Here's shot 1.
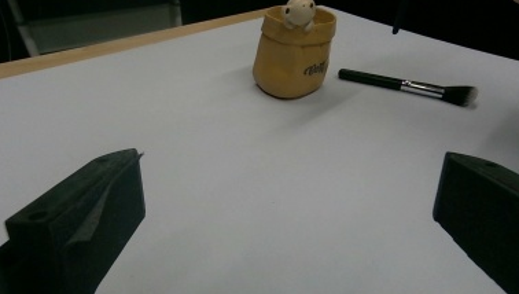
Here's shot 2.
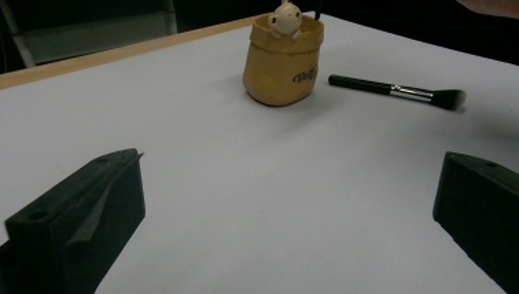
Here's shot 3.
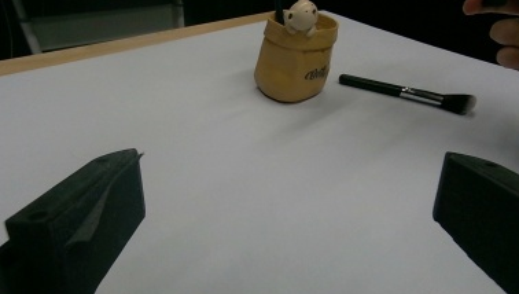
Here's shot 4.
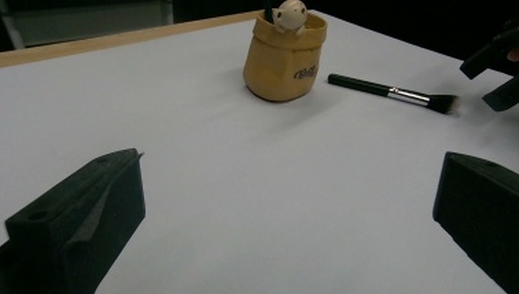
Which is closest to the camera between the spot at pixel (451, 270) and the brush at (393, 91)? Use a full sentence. Of the brush at (393, 91) and the spot at pixel (451, 270), the one nearer the lens is the spot at pixel (451, 270).
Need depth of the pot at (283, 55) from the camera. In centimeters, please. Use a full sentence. The pot at (283, 55) lies at roughly 29.0 cm from the camera.
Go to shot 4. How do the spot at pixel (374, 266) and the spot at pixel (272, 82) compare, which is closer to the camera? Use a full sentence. From the camera's viewpoint, the closer of the spot at pixel (374, 266) and the spot at pixel (272, 82) is the spot at pixel (374, 266).
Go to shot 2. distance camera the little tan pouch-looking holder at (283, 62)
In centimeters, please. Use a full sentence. The camera depth at the little tan pouch-looking holder at (283, 62) is 29.2 cm.
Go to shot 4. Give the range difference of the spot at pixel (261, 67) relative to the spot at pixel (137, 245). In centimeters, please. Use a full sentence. The front-to-back separation from the spot at pixel (137, 245) back to the spot at pixel (261, 67) is 13.1 cm.
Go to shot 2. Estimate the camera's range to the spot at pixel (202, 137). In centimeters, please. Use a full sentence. Relative to the camera, the spot at pixel (202, 137) sits at a depth of 27.6 cm.
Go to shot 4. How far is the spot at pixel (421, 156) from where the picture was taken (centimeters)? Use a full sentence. The camera depth at the spot at pixel (421, 156) is 27.5 cm.
